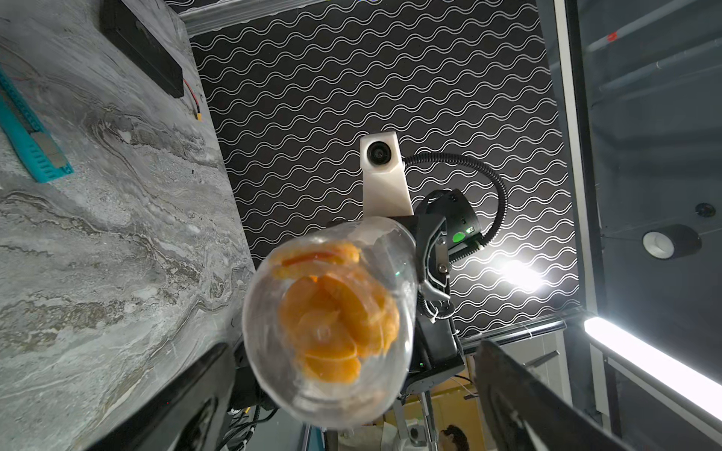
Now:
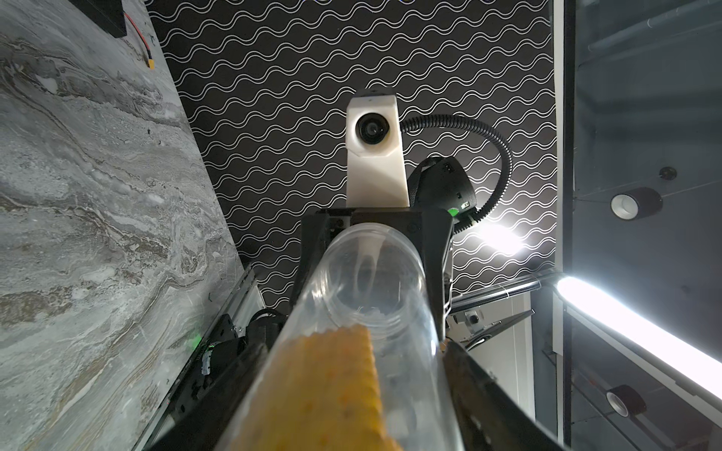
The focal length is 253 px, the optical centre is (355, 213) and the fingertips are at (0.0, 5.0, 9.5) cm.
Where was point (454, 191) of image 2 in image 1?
[460, 218]
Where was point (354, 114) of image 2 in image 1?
[365, 143]
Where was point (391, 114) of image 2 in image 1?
[392, 141]
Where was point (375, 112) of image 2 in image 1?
[380, 140]
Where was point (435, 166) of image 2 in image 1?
[442, 197]
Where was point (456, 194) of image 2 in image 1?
[461, 220]
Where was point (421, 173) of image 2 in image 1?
[428, 204]
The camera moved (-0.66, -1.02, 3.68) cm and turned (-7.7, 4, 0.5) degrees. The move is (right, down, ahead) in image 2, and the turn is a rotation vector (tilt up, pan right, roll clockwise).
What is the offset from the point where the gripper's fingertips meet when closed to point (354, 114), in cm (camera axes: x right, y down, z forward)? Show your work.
In image 1: (365, 143)
Lens distortion: small
Corrected for the turn = (365, 143) rotated by (7.7, -4, -0.5) degrees = (347, 105)
Shift in y = 105 − 114 = -9 px, too small to triangulate
Depth by eye ≈ 17.1 cm
Right of the camera ≈ -0.1 cm
Down from the camera ≈ -6.3 cm
Offset = (right, down, depth) − fingertips = (-0.1, -6.3, 17.1) − (0.0, 5.0, 9.5) = (-0.1, -11.3, 7.6) cm
If I closed now, would that point be between the fingertips? no
